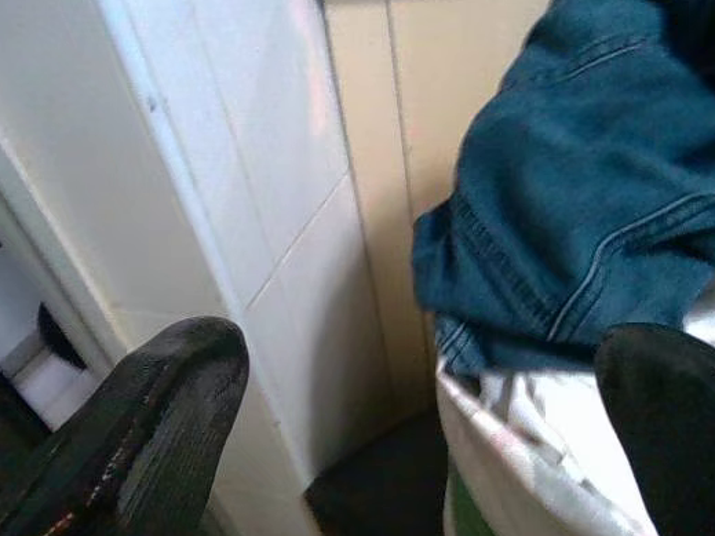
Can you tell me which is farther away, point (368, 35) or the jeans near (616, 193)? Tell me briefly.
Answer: Point (368, 35) lies farther out.
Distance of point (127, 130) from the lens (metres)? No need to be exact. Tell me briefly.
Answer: Around 0.35 meters.
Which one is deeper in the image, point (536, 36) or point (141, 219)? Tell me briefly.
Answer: It would be point (141, 219).
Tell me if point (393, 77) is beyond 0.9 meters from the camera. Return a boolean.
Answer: false
